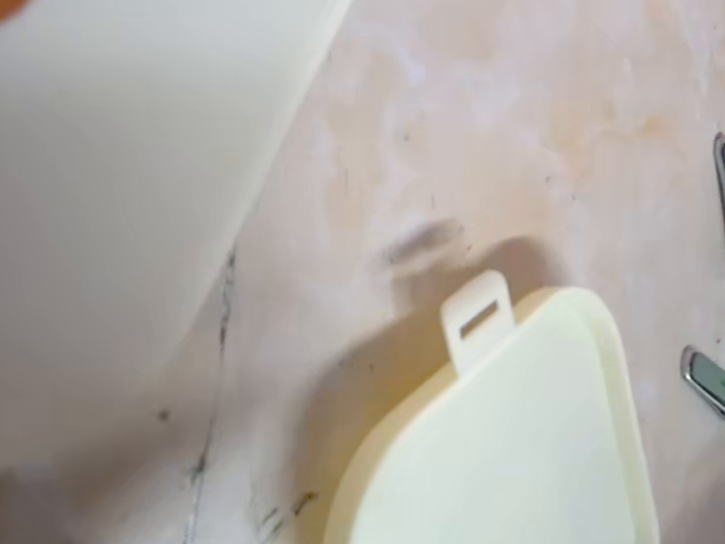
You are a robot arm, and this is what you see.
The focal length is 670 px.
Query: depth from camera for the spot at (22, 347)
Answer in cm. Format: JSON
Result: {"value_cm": 6.4}
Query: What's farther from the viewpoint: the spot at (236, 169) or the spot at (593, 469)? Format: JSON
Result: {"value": "spot at (593, 469)"}
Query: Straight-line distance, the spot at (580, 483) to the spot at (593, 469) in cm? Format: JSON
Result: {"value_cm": 0.7}
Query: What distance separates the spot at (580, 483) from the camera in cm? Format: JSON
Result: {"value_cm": 18.3}
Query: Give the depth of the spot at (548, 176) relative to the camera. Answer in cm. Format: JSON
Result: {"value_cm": 17.9}
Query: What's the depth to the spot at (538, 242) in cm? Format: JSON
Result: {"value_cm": 17.6}
